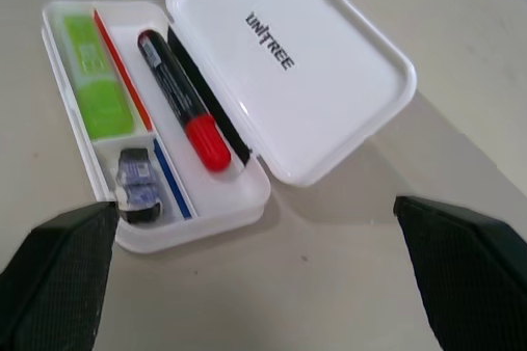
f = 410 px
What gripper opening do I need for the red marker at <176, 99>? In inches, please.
0.7 inches.
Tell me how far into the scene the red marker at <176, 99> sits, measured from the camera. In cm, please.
25.7 centimetres.
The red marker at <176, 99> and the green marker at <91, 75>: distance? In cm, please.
5.3 centimetres.
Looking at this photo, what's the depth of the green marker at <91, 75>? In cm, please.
25.2 centimetres.
